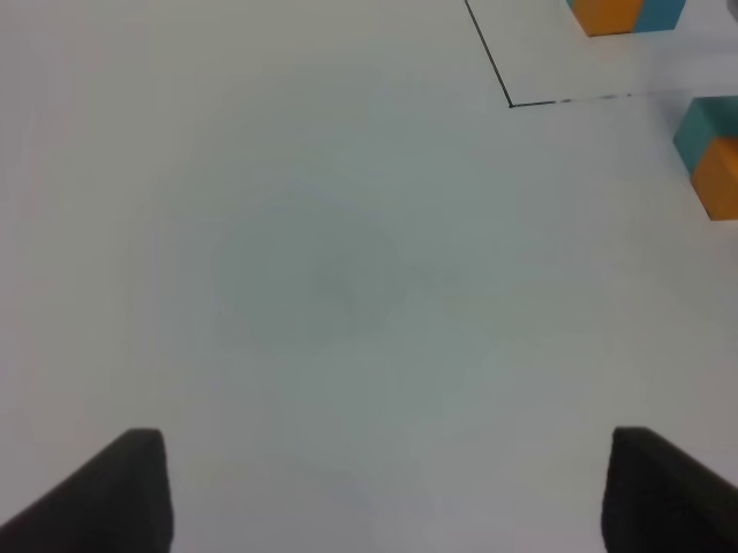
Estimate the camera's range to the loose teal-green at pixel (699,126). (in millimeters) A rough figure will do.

approx. 479 millimeters

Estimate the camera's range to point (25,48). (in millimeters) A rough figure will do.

approx. 574 millimeters

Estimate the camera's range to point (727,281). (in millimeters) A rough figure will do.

approx. 437 millimeters

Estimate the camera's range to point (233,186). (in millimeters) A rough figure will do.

approx. 485 millimeters

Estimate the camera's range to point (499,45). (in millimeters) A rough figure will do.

approx. 577 millimeters

